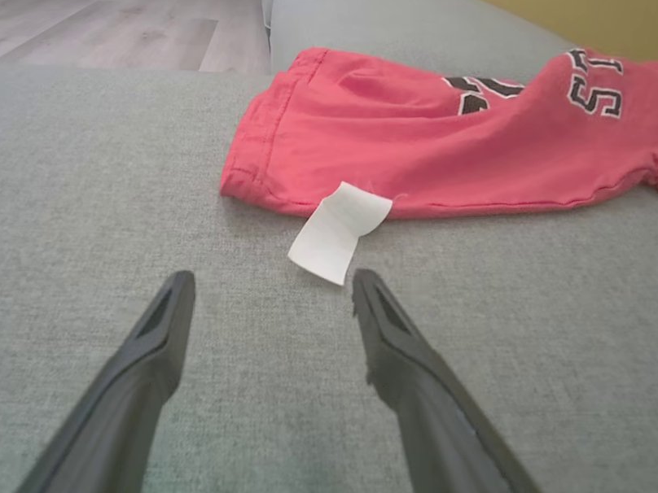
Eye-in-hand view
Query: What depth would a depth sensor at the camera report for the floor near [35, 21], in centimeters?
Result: Roughly 162.4 centimeters
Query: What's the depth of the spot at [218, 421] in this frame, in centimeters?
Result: Roughly 11.7 centimeters
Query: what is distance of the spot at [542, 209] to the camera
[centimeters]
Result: Roughly 21.8 centimeters
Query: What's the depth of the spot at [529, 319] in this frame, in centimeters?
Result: Roughly 16.7 centimeters
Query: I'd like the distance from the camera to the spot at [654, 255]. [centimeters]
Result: Roughly 21.0 centimeters
